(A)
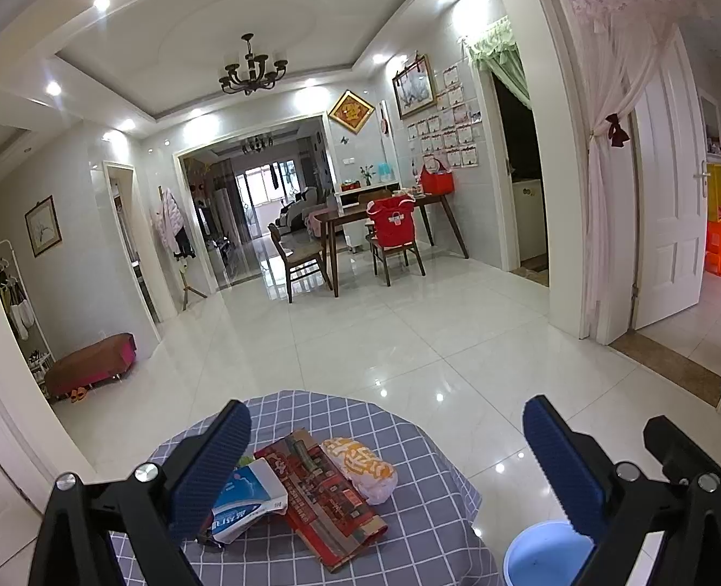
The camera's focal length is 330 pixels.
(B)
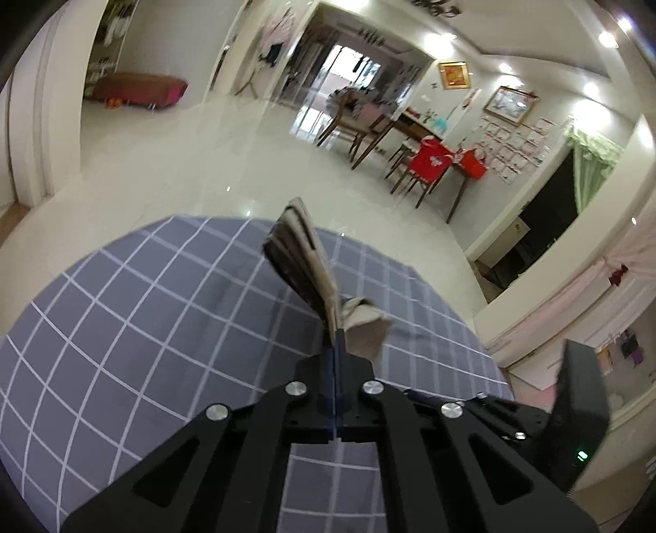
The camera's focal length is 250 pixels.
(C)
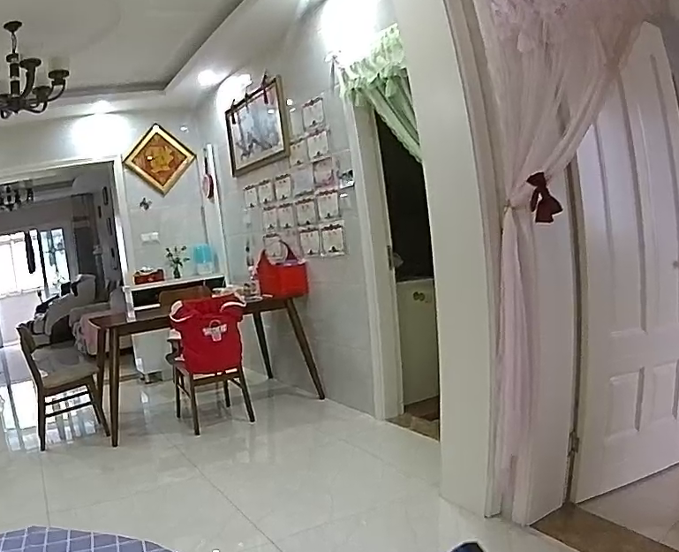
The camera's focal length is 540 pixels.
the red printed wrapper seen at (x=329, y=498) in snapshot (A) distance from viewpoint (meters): 0.33
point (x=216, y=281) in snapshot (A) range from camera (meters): 4.61
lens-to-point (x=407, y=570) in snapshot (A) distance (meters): 0.26
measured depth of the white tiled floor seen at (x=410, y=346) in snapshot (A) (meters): 2.00
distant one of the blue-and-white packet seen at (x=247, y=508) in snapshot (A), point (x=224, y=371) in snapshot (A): point (x=224, y=371) in snapshot (A)
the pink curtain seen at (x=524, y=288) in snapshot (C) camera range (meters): 1.72
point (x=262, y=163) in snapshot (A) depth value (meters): 4.98
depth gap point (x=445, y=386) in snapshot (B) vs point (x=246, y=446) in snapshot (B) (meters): 0.15
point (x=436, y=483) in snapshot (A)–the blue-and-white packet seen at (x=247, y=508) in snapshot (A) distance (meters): 0.24
